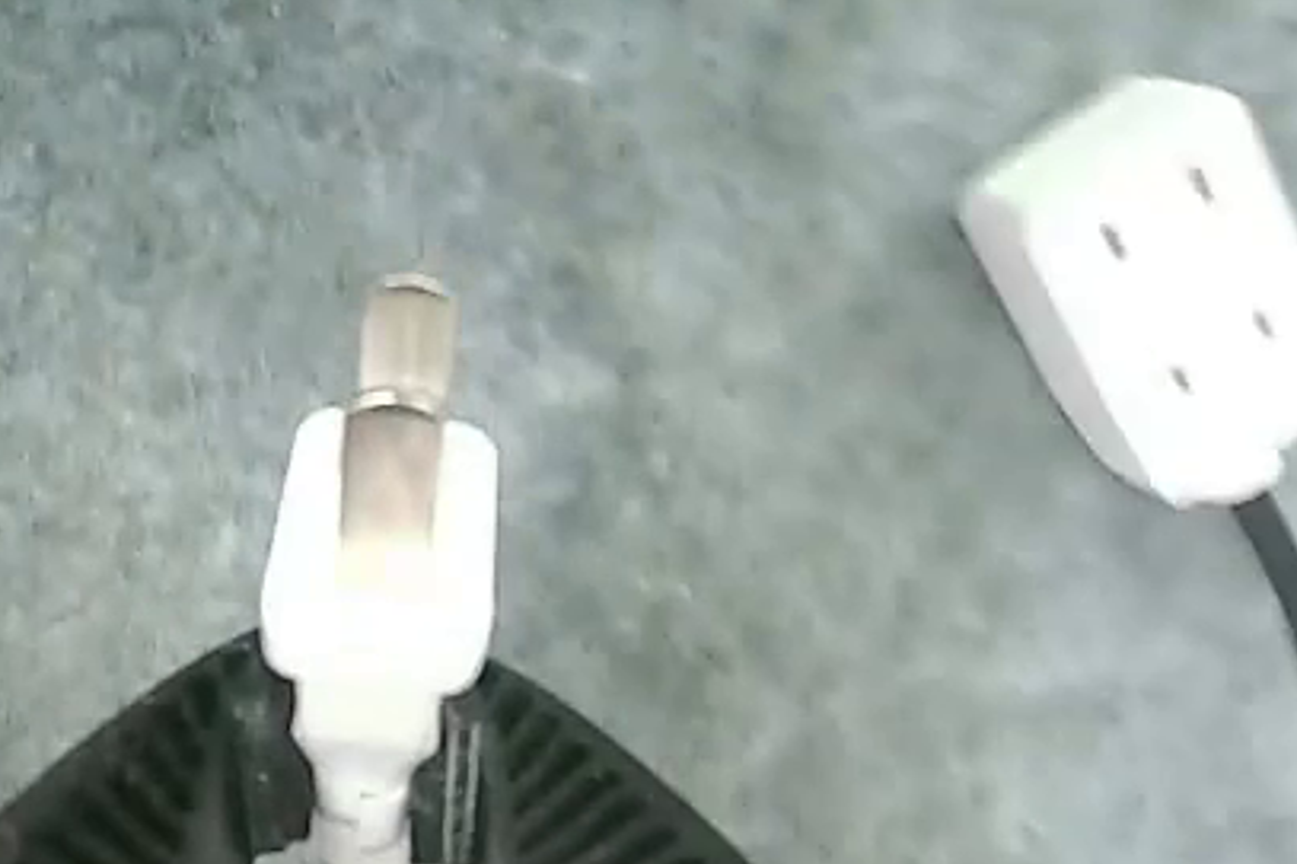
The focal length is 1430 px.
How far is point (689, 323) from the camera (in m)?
0.190
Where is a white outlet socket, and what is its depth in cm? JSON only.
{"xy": [1158, 291], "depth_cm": 17.7}
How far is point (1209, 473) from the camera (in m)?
0.189
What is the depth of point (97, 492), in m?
0.188
